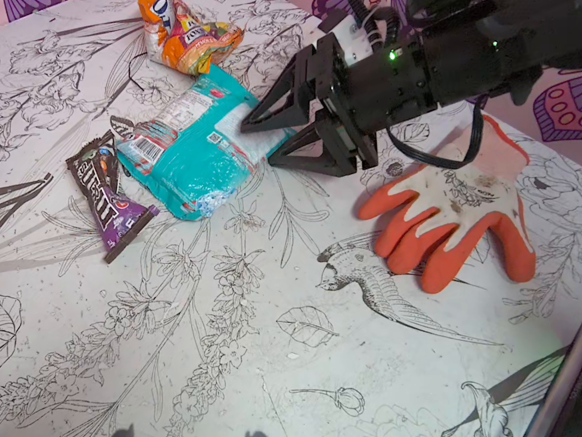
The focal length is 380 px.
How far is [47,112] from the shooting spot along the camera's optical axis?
0.39 m

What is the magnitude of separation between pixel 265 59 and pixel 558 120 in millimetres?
370

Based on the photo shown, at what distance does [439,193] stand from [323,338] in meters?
0.19

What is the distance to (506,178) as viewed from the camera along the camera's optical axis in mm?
453

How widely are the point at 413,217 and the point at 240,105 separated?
20.1 centimetres

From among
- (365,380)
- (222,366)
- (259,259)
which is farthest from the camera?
(259,259)

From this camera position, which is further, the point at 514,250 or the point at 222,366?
the point at 514,250

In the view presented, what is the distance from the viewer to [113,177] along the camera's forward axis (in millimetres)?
323

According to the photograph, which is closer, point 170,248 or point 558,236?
point 170,248

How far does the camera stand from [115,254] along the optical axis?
0.30 m

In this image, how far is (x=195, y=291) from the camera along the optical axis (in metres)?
0.32

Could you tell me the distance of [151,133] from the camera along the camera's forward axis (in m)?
0.38

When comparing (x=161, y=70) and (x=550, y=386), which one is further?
(x=161, y=70)

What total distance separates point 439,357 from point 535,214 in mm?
207

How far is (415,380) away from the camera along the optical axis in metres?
0.33

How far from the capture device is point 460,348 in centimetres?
35.2

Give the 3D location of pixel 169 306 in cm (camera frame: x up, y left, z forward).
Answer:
(-7.0, 10.3, 30.1)

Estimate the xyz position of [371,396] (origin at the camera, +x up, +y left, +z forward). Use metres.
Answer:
(-0.128, -0.057, 0.307)

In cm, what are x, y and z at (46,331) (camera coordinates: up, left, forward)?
(-8.5, 19.4, 25.9)

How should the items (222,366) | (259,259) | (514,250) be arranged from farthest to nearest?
(514,250), (259,259), (222,366)

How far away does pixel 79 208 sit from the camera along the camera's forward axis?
1.082 feet

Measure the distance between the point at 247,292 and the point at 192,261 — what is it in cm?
5.7

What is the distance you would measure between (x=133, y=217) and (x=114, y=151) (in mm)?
79
